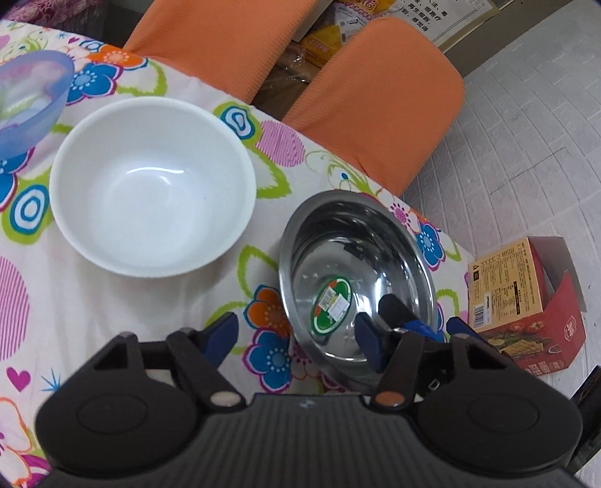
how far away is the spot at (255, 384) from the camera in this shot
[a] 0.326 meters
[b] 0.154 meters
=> b
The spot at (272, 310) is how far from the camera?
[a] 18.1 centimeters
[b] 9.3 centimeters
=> a
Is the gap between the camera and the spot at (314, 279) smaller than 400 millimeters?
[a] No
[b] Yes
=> b
